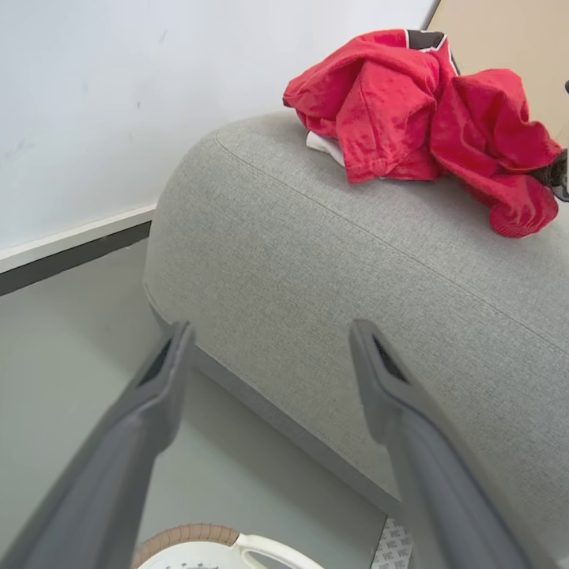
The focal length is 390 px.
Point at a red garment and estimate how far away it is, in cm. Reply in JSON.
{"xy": [422, 121], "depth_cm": 35.0}
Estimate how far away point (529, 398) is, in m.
0.294
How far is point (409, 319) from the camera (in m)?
0.319
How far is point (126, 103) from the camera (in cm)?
54.3
